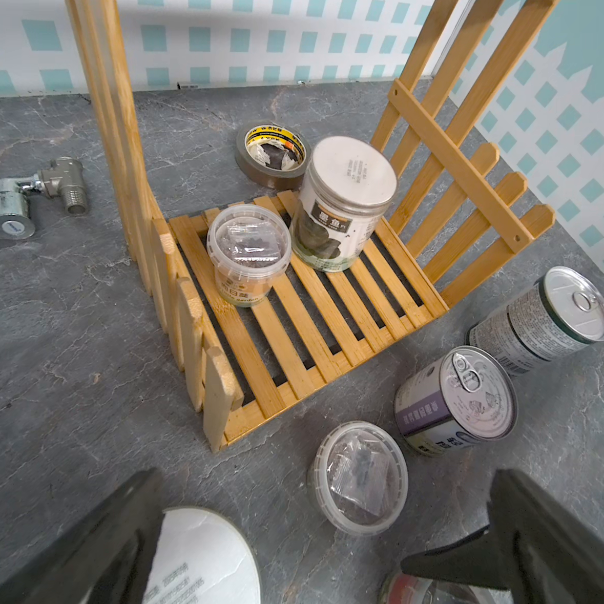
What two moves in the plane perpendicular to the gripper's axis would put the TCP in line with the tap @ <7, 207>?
left: 26.8 centimetres; up: 2.1 centimetres

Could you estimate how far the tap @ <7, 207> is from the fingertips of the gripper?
35.4 centimetres

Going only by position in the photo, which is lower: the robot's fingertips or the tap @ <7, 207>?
the robot's fingertips

